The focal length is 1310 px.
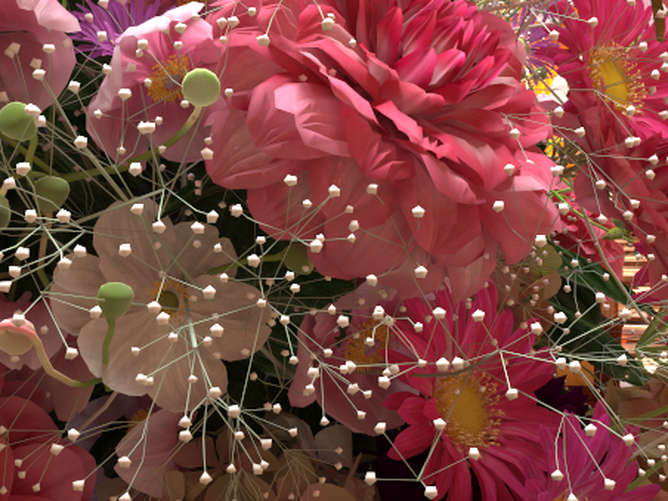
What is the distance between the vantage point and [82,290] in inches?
14.5

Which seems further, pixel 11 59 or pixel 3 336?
pixel 11 59

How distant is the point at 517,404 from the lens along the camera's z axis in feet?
1.48

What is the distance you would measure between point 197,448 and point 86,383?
0.28 feet

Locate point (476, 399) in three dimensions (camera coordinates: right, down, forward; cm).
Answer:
(5, 5, 44)

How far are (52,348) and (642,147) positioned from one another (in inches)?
7.9

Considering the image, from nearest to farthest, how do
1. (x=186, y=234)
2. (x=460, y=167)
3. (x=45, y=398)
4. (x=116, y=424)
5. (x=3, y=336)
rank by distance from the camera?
(x=3, y=336) → (x=460, y=167) → (x=186, y=234) → (x=45, y=398) → (x=116, y=424)

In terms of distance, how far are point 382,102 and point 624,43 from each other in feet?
0.61

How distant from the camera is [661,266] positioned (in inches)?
16.9

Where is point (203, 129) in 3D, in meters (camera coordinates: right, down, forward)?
(-0.04, -0.03, 0.38)

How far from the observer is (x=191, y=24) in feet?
1.18

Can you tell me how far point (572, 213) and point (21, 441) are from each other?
18.0 inches

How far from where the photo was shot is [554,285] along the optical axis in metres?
0.52

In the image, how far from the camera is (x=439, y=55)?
35cm

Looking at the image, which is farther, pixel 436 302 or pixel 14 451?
pixel 436 302

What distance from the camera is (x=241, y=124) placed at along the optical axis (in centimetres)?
34

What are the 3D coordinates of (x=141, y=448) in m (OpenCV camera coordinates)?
(-0.06, 0.06, 0.42)

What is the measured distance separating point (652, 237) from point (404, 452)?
0.34 feet

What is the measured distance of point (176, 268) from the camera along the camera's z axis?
1.17 feet

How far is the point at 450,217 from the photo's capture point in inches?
13.4

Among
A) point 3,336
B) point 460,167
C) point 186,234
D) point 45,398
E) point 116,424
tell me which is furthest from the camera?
point 116,424

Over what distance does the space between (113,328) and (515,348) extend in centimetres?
16

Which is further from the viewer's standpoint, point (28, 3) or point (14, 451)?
point (14, 451)
